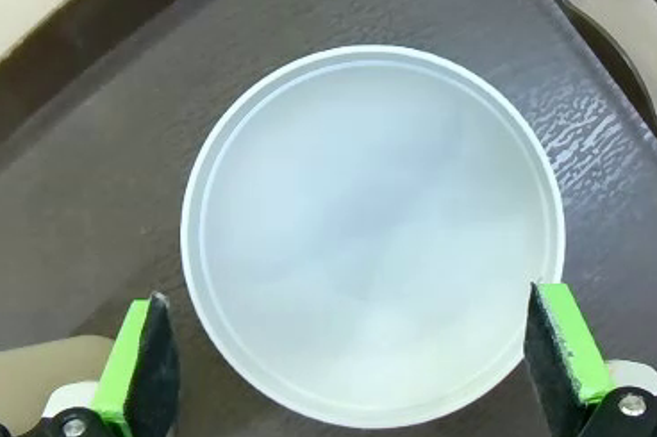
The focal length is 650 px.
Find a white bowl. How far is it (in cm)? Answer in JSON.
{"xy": [372, 220], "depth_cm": 22.1}
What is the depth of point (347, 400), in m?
0.18
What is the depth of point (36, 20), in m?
0.26
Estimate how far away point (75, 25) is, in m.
0.24
